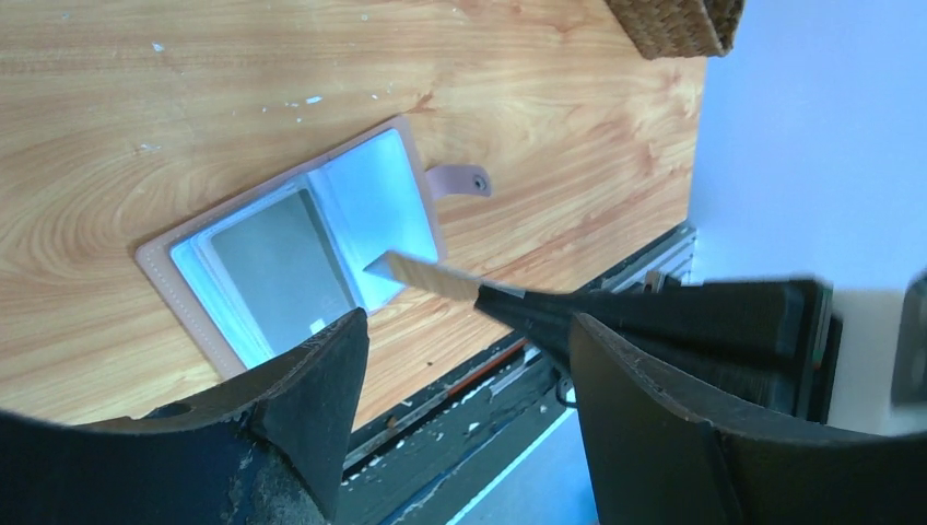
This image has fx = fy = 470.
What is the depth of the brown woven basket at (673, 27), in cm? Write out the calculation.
Real size ≈ 10.9 cm
Edges: (624, 29), (736, 29)
Apparent size = 736 - 624 = 112 px
Depth = focal length · real size / apparent size = 470 · 10.9 / 112 = 45.7 cm
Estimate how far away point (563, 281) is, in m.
0.478
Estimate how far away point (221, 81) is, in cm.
20.8
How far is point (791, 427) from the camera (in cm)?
6.7
